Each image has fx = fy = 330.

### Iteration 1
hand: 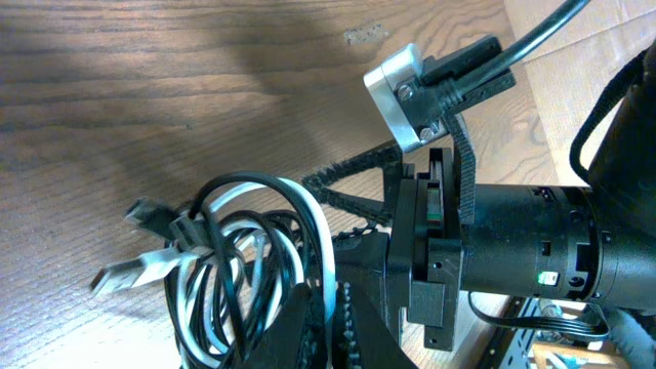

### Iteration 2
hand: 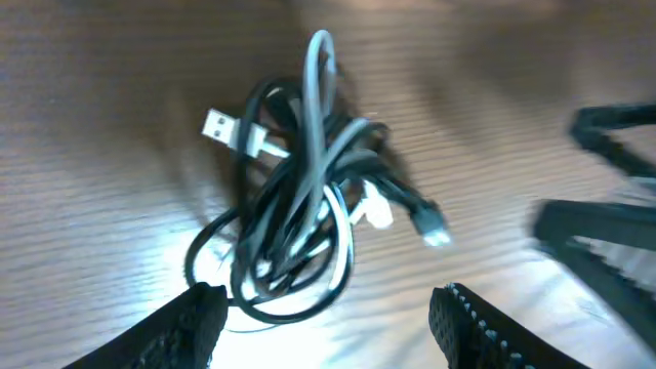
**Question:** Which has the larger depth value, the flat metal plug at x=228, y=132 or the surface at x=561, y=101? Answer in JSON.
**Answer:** {"result": "surface at x=561, y=101"}

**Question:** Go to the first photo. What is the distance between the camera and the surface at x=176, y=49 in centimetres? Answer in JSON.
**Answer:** {"result_cm": 23.9}

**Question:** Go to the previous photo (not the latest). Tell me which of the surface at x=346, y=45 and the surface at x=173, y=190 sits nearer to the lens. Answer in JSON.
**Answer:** {"result": "surface at x=173, y=190"}

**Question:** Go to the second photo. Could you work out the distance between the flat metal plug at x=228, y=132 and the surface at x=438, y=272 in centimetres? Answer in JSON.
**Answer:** {"result_cm": 15.2}

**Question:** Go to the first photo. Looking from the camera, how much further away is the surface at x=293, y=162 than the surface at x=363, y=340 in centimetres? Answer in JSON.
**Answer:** {"result_cm": 22.7}

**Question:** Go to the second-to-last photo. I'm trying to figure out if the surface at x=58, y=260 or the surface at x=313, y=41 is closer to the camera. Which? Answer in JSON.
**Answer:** {"result": "surface at x=58, y=260"}

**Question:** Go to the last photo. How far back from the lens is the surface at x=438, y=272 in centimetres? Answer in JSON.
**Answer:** {"result_cm": 21.1}

